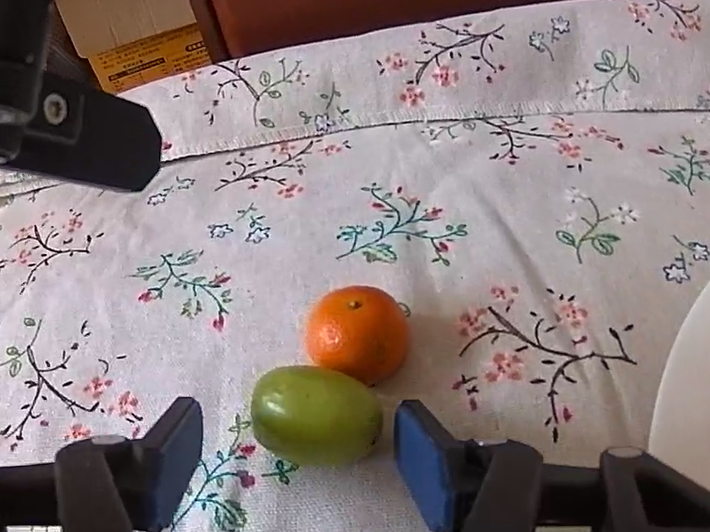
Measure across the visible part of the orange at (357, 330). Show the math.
Real size ~ 3.1 cm
Edge pixels: (309, 312), (406, 349)
Apparent size = sqrt((406 - 309)**2 + (349 - 312)**2) = 104 px
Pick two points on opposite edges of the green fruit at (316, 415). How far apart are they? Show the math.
Real size ~ 2.6 cm
Edge pixels: (316, 367), (316, 464)
Apparent size = 464 - 367 = 97 px
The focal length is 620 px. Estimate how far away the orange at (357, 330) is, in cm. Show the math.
Distance = focal length * real size / apparent size = 620 * 3.1 / 104 = 18.5 cm
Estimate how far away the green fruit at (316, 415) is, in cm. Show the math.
Distance = focal length * real size / apparent size = 620 * 2.6 / 97 = 16.6 cm
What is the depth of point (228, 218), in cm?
26.3
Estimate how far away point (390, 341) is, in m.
0.175
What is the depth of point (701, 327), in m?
0.147
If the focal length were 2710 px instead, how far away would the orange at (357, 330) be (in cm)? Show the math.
Distance = focal length * real size / apparent size = 2710 * 3.1 / 104 = 80.8 cm
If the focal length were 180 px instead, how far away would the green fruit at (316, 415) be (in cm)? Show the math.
Distance = focal length * real size / apparent size = 180 * 2.6 / 97 = 4.8 cm
